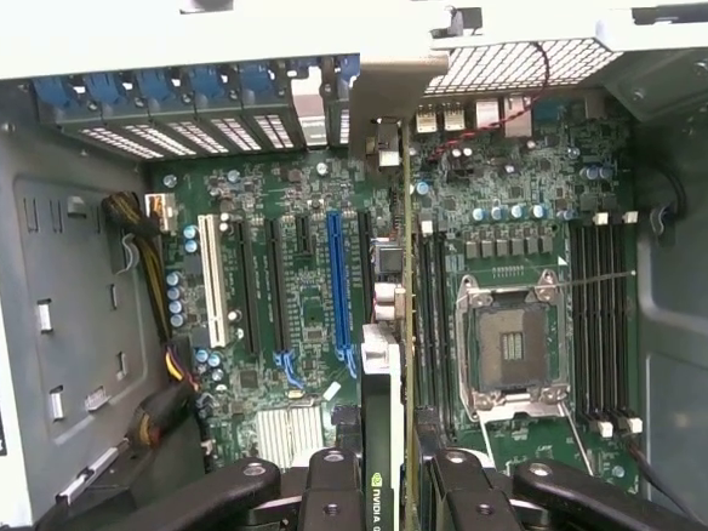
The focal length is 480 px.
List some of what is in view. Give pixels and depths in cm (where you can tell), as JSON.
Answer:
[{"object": "gpu", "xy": [382, 377]}, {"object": "motherboard", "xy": [275, 281], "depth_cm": 31.8}]

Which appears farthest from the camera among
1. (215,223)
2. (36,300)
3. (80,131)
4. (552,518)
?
(215,223)

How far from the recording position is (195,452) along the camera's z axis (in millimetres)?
299

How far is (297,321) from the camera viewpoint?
1.057 feet

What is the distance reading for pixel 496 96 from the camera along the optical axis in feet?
0.94

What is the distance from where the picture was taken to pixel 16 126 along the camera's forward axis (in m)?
0.19

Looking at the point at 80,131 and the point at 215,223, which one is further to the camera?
the point at 215,223

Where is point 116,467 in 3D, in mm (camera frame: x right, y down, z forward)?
(-115, 98, 229)

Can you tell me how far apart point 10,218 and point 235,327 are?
15.9 cm

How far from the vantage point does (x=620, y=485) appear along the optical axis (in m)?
0.34

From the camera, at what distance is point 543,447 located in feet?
1.09

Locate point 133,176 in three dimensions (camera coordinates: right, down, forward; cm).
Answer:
(-13.7, -5.5, 29.7)

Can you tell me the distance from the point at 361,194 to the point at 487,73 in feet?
0.36

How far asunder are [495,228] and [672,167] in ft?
0.36

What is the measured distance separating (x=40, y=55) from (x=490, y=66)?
0.19 meters

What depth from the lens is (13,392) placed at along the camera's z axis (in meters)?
0.18

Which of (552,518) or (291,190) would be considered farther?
(291,190)

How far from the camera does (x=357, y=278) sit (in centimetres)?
32.1
